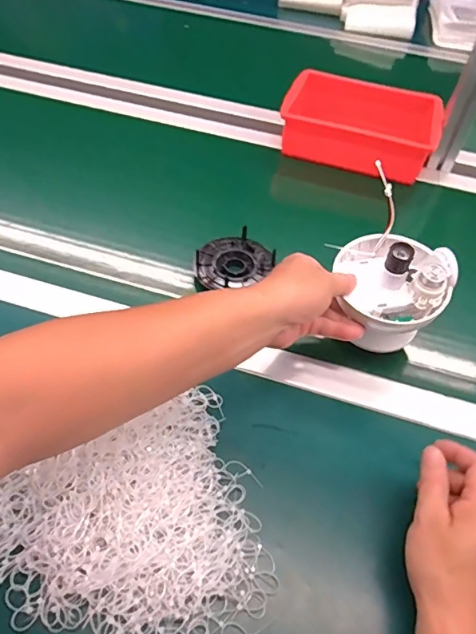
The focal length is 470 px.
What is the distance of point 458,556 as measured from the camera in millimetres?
335

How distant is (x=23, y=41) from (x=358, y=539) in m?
1.537

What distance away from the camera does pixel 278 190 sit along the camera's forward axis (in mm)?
828

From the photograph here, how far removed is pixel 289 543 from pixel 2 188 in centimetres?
122.8

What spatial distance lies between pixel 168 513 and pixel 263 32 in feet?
4.020

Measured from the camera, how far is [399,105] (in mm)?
808

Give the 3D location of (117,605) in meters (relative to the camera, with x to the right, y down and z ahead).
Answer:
(-0.091, 0.218, 0.352)

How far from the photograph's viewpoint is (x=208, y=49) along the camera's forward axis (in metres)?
1.249

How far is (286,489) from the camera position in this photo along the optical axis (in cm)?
42.9

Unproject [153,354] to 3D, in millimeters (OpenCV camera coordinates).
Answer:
(-63, 28, 346)

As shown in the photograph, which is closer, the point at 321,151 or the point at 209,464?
the point at 209,464

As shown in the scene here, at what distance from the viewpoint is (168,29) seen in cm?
124.8

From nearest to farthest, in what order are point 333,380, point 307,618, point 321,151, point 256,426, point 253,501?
1. point 307,618
2. point 253,501
3. point 256,426
4. point 333,380
5. point 321,151

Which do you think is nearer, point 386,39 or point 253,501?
point 253,501

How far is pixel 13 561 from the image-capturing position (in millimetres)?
372

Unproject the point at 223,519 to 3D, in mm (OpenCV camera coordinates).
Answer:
(-13, 173, 397)

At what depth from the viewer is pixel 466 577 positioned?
327 mm

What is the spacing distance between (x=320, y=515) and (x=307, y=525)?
0.015 meters

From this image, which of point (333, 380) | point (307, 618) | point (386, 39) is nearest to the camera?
point (307, 618)

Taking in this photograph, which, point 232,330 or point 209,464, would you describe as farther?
point 209,464

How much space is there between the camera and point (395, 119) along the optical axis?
82.2 cm

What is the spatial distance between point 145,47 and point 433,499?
1342 mm

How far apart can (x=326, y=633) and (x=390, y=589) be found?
2.49 inches
